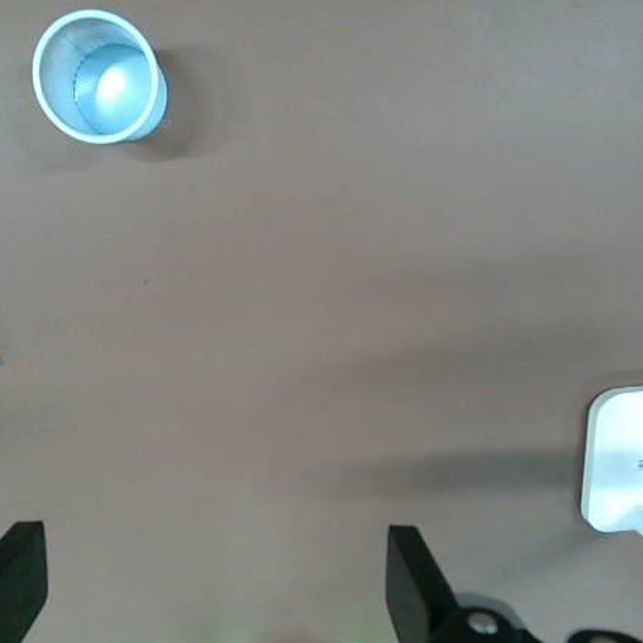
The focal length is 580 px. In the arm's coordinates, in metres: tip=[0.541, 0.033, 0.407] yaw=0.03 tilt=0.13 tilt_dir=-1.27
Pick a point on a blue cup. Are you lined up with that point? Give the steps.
Blue cup: pixel (96, 72)
Going straight down, the gripper lands at: (230, 289)
Offset right in the picture ≈ -0.107 m
Offset up in the picture ≈ 0.191 m
Picture right, in the arm's axes = (cos(yaw), sin(yaw)) = (cos(0.03), sin(0.03)) = (1.000, 0.030)
Picture up, in the arm's axes = (-sin(yaw), cos(yaw)) = (-0.030, 1.000)
Move = offset right × picture right + offset up × picture up = -0.107 × (1.000, 0.030) + 0.191 × (-0.030, 1.000) = (-0.113, 0.188) m
New position = tip + move = (0.541, 0.033) + (-0.113, 0.188) = (0.428, 0.221) m
Length of the move = √((-0.113)² + 0.188²) = 0.219 m
Lined up (within 0.02 m)? 0.219 ≥ 0.02, so no
